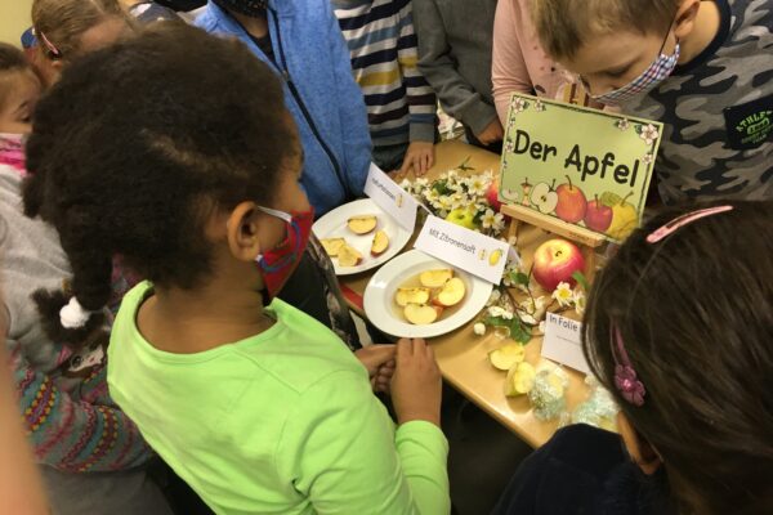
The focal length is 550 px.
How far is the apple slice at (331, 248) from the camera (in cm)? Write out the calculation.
Opposite edges: (320, 242), (346, 242)
True size ≈ 6.9 cm
Size in the image = 346 - 320 = 26 px
Distance from the camera = focal length * true size / size in the image = 550 * 6.9 / 26 = 146.0 cm
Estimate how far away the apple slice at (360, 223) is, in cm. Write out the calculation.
Opposite edges: (346, 226), (377, 221)
True size ≈ 8.5 cm
Size in the image = sqrt((377 - 346)^2 + (226 - 221)^2) = 31 px
Distance from the camera = focal length * true size / size in the image = 550 * 8.5 / 31 = 150.8 cm
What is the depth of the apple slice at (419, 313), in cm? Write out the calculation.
Opposite edges: (402, 313), (440, 315)
True size ≈ 8.3 cm
Size in the image = sqrt((440 - 402)^2 + (315 - 313)^2) = 38 px
Distance from the camera = focal length * true size / size in the image = 550 * 8.3 / 38 = 120.1 cm
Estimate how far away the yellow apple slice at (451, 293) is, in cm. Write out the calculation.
Opposite edges: (461, 279), (438, 305)
True size ≈ 7.8 cm
Size in the image = sqrt((461 - 438)^2 + (305 - 279)^2) = 35 px
Distance from the camera = focal length * true size / size in the image = 550 * 7.8 / 35 = 122.6 cm
